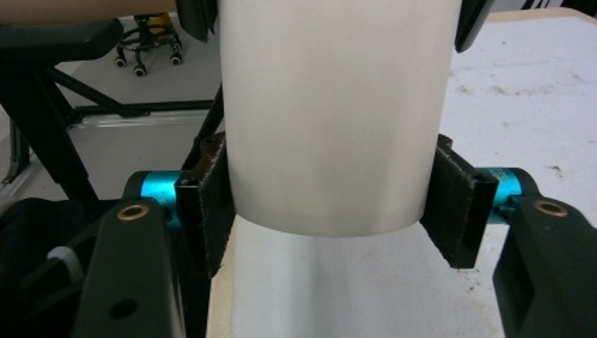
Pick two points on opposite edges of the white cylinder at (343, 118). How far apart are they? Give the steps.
True size ≈ 5.7 cm
Edge pixels: (225, 118), (438, 118)
Size in pixels = 438 - 225 = 213 px
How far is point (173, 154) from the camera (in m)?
1.25
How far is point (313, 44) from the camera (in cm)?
6.7
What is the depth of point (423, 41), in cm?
6.9
